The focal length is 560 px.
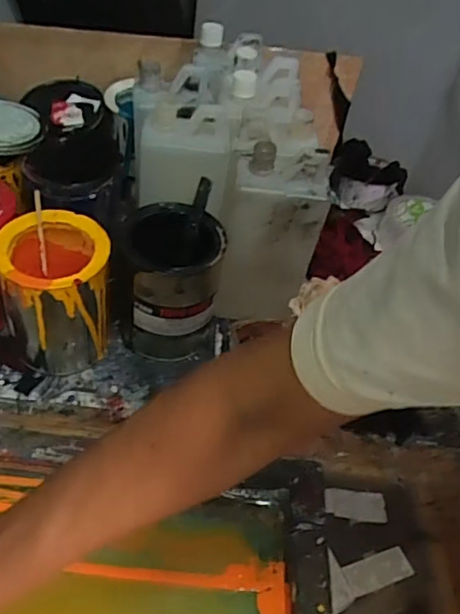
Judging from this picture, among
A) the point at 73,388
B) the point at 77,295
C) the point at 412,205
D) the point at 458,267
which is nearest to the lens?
the point at 458,267

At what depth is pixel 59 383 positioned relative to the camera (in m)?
0.590

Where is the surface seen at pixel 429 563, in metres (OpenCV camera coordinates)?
(0.182, 0.236, 0.526)

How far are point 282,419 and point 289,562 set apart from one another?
0.212m

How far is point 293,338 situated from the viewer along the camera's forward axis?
33.5 cm

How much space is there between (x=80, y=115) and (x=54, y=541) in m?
0.492

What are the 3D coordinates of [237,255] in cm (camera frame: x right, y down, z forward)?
(0.6, -5.4, 60.4)

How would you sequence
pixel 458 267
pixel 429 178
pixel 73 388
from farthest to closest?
pixel 429 178
pixel 73 388
pixel 458 267

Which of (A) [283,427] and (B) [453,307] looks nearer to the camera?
(B) [453,307]

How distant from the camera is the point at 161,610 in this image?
0.458 meters

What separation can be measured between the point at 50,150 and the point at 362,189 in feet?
1.479

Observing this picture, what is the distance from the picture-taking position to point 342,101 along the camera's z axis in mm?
811

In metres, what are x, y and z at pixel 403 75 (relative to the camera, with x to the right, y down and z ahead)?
(0.241, -0.324, 0.835)

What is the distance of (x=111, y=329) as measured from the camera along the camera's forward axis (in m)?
0.648

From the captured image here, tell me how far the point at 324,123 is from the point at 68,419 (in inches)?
21.20

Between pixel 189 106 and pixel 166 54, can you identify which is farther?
pixel 166 54

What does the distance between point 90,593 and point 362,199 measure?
645 millimetres

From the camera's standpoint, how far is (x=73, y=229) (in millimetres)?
574

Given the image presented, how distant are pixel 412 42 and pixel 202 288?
48.5cm

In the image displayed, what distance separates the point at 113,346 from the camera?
634mm

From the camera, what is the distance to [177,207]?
0.603 metres

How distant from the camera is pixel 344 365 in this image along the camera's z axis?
0.301 m

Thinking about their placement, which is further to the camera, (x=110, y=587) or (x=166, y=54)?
(x=166, y=54)
